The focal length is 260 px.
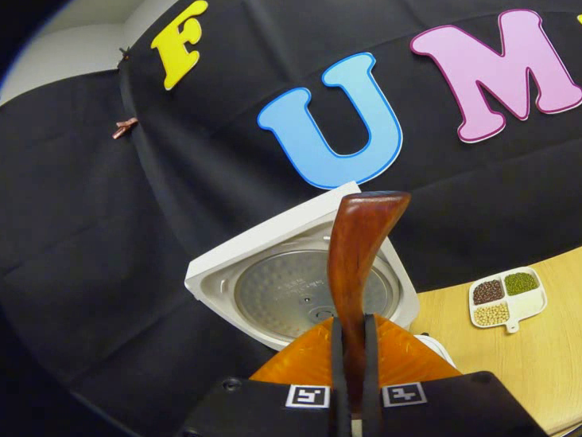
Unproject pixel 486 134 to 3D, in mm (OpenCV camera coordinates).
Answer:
(408, -203, 405)

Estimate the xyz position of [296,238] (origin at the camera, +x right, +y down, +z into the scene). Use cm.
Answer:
(0.5, 2.1, 23.9)

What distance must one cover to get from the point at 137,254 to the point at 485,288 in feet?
3.753

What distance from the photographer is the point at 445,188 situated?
508 millimetres

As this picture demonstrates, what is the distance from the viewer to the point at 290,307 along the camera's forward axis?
11.59 inches

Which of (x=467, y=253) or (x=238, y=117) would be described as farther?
(x=238, y=117)

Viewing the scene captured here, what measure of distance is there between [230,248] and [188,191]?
22.79 inches

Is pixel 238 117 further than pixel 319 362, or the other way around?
pixel 238 117

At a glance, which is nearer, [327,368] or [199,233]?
[327,368]

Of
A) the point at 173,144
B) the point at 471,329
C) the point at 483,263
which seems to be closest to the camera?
the point at 471,329

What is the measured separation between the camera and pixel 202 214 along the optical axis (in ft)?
2.548

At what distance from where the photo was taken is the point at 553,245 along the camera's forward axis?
40.2 centimetres

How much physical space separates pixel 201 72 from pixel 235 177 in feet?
1.251

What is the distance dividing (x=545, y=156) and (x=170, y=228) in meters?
1.103

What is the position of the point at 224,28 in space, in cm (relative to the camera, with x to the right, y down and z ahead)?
(-24.8, -62.0, 54.6)

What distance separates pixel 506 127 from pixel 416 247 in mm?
414

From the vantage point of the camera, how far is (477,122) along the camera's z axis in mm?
403

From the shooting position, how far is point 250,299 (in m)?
0.287

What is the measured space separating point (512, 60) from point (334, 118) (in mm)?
460

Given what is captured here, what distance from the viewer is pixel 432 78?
0.408 metres

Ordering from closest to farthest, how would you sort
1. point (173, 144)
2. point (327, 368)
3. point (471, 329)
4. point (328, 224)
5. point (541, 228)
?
point (327, 368), point (328, 224), point (471, 329), point (541, 228), point (173, 144)

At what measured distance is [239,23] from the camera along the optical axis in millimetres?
530

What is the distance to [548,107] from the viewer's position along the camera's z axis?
11.33 inches
